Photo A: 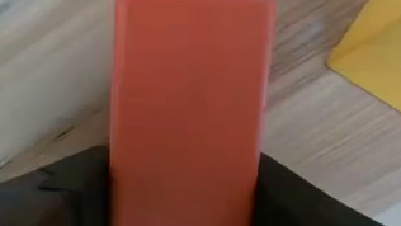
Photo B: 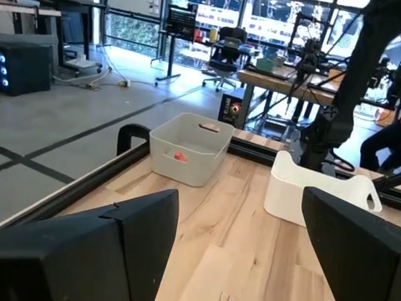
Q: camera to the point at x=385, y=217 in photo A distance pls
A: 141 mm from the camera.
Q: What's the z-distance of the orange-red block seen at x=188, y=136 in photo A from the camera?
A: Roughly 87 mm.
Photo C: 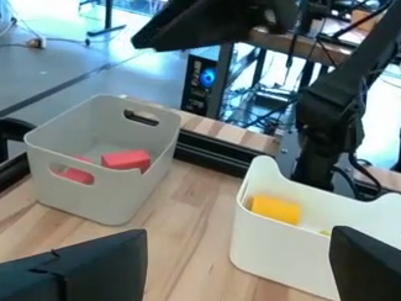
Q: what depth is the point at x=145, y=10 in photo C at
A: Looks like 4757 mm.
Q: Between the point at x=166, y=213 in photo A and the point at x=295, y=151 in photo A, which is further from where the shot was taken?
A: Farther: the point at x=295, y=151 in photo A
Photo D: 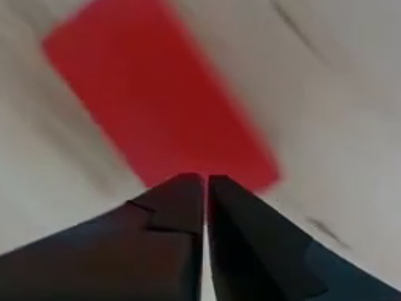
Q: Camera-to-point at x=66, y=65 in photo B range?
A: Estimated at 3972 mm.
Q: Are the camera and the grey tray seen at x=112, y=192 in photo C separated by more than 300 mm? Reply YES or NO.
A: YES.
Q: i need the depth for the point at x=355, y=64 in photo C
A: Around 540 mm.
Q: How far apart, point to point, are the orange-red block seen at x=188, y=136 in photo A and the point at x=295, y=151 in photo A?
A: I'd say 51 mm.
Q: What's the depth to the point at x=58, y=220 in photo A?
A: Around 57 mm.
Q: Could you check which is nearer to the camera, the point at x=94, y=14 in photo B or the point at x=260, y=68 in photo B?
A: Looks like the point at x=260, y=68 in photo B.
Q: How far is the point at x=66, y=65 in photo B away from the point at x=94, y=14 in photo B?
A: Looks like 1448 mm.
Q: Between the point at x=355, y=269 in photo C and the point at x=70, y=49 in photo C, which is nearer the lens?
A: The point at x=355, y=269 in photo C is closer.
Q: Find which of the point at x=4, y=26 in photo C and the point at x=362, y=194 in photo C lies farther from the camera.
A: The point at x=4, y=26 in photo C sits farther back.
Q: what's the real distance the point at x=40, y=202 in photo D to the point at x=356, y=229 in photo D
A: That's roughly 90 mm.
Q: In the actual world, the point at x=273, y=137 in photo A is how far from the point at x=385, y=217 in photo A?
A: Somewhere around 47 mm.
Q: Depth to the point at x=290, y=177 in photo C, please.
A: I'd say 606 mm.
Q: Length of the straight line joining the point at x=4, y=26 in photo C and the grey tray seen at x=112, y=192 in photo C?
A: Approximately 4226 mm.
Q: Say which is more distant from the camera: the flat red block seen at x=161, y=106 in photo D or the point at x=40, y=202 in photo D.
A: The point at x=40, y=202 in photo D is farther.
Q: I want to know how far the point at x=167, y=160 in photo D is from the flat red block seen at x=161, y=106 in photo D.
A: My estimate is 14 mm.
